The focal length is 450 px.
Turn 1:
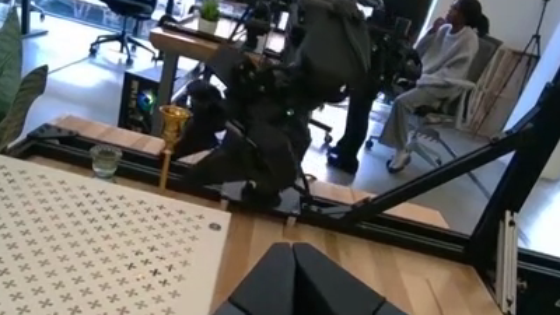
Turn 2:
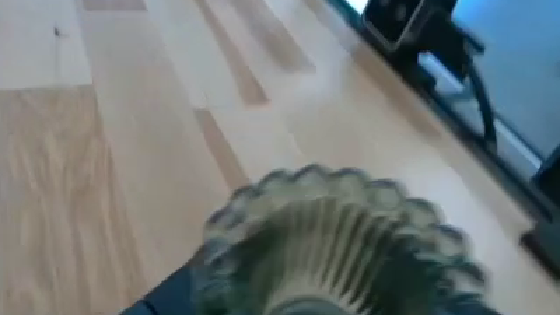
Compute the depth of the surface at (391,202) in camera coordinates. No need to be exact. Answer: 3 in
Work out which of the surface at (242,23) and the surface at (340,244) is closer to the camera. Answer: The surface at (340,244)
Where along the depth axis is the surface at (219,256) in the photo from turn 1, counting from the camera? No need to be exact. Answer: 13 in
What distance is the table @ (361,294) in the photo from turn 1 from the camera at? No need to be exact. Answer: 3 in
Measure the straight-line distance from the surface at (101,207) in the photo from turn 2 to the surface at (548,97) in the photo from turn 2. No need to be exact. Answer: 99 in
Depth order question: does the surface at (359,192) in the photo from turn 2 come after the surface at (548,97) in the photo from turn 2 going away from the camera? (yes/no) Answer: No
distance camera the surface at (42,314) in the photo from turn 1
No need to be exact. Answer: 9 in
